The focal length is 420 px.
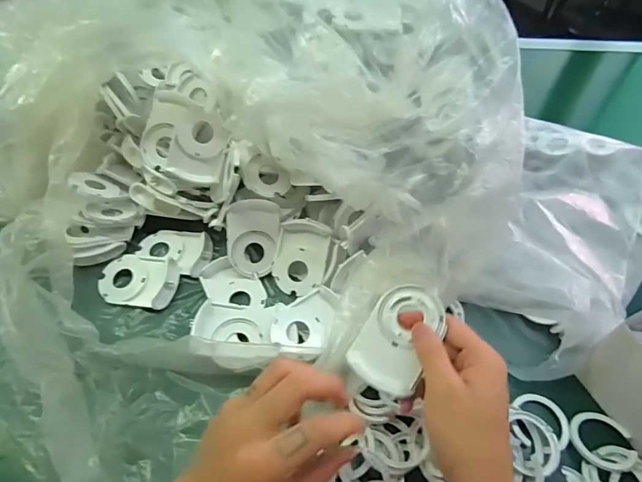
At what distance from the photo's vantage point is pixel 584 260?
41.7 centimetres

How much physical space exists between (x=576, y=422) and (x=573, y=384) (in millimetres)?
44

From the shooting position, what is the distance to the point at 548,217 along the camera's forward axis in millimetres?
431

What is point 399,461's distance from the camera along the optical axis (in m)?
0.35

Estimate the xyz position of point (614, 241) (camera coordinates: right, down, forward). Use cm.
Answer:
(29.9, 0.0, 43.2)

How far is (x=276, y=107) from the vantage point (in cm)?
38.4

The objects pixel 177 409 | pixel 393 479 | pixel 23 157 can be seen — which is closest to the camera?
pixel 393 479

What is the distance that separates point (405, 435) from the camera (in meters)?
0.37

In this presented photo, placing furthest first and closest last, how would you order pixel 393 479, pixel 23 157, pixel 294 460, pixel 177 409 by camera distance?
1. pixel 23 157
2. pixel 177 409
3. pixel 393 479
4. pixel 294 460

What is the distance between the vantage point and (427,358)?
11.93 inches

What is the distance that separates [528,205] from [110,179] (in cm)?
47.3

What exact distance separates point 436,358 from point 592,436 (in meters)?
0.20

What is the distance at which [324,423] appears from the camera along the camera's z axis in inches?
10.29

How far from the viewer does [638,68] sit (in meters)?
2.19

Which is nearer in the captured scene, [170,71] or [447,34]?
[447,34]

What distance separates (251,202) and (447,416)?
29.3 centimetres

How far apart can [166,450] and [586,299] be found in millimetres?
388

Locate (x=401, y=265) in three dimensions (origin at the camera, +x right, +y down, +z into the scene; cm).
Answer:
(7.8, 2.4, 40.8)

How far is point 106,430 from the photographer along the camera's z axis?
1.152 ft

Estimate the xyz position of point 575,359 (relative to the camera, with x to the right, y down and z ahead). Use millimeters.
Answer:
(246, 114, 409)

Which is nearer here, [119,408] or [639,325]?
[119,408]

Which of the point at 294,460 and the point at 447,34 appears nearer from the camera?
the point at 294,460

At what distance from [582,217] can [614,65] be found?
2.35 meters
